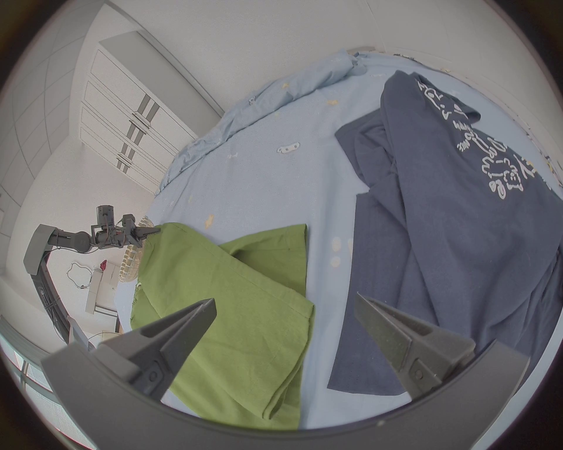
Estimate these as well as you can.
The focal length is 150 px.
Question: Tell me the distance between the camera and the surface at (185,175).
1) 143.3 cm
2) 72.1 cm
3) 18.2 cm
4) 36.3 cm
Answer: 2

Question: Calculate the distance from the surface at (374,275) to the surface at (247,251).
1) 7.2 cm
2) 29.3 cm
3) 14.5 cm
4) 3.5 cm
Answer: 3

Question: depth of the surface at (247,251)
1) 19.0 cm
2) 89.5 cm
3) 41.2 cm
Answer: 1

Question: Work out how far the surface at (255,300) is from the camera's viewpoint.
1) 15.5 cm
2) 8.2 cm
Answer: 1

